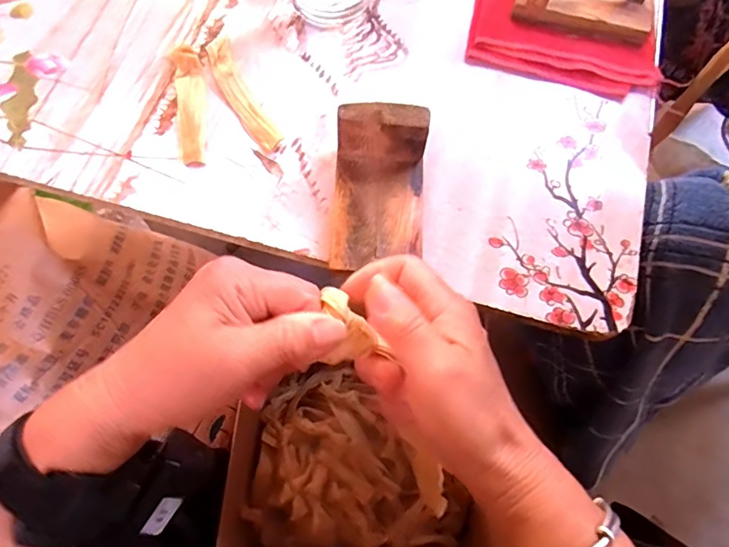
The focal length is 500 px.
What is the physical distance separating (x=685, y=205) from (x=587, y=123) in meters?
0.098

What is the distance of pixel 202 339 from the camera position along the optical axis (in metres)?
0.218

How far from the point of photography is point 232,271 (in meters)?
0.238

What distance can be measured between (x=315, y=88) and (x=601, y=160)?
9.19 inches

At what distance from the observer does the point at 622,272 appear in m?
0.349

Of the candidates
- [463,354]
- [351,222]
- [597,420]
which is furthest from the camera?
[597,420]

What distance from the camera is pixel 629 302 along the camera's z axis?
339mm

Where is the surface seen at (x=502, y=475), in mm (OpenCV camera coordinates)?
(62, 91, 224)

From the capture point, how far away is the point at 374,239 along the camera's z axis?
0.336m

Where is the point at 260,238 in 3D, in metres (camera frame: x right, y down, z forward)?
(-0.075, -0.025, 0.355)

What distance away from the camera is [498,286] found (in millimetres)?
343

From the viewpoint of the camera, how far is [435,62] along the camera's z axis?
1.359ft

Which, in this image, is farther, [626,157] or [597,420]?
[597,420]

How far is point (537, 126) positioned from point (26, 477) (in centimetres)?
39.4

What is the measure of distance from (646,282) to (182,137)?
38.6 cm

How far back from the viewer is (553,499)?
0.723 ft

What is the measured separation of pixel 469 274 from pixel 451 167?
0.286ft

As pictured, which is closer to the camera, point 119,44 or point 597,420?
point 119,44

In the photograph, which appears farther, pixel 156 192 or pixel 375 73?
pixel 375 73

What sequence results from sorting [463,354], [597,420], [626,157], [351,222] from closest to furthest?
1. [463,354]
2. [351,222]
3. [626,157]
4. [597,420]

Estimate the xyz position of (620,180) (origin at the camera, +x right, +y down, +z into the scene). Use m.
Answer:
(0.195, -0.071, 0.377)

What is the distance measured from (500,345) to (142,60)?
1.672 ft

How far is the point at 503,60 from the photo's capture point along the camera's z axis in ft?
1.356
